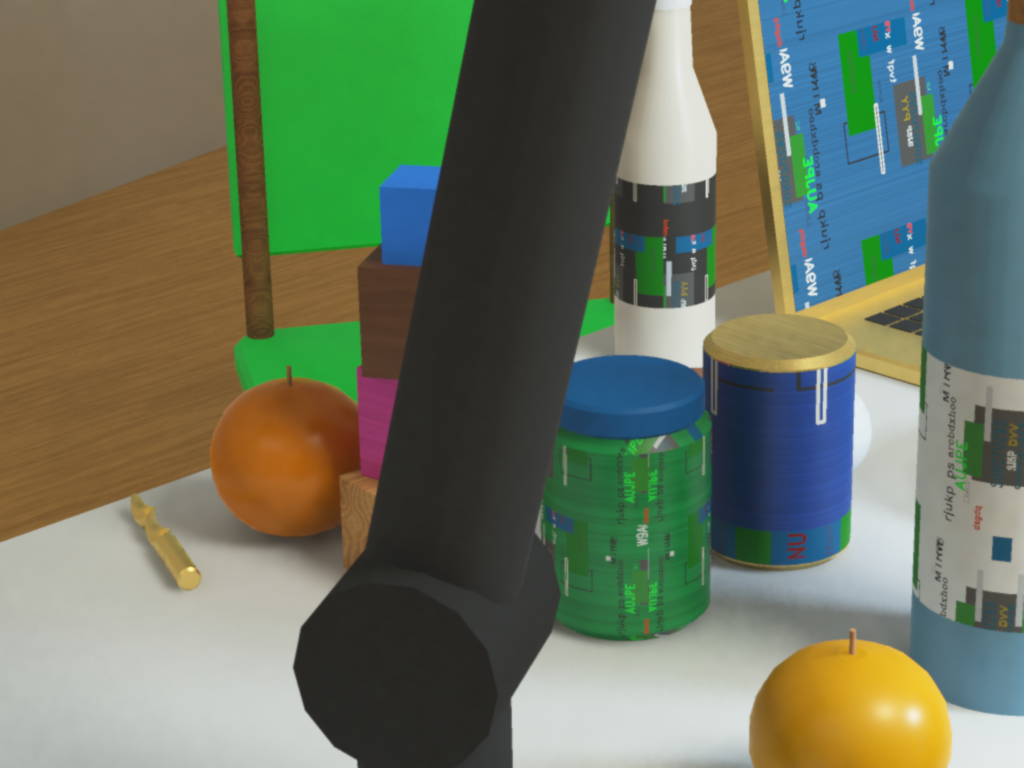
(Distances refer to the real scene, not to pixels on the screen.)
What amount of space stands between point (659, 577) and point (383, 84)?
4.586ft

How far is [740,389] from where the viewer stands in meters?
1.186

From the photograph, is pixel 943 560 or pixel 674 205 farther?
pixel 674 205

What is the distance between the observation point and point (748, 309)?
157.9cm

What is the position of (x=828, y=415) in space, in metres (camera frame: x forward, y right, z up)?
(1.190, 0.151, -0.015)

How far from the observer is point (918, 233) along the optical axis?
1.585 metres

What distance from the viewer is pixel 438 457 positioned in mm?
851

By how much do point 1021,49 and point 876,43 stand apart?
545 mm

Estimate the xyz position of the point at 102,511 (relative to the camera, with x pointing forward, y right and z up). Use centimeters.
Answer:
(130.2, -21.4, -6.7)

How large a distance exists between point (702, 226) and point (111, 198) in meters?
3.287

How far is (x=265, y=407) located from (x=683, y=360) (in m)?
0.330

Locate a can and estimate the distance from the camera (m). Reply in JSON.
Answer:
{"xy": [780, 440], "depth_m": 1.188}

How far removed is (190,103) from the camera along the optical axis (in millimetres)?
4830

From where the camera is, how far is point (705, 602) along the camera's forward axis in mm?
1163

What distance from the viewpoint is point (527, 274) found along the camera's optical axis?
82.0cm

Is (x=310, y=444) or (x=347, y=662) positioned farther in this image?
(x=310, y=444)

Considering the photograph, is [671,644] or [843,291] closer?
[671,644]

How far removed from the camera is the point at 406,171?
1.172 metres
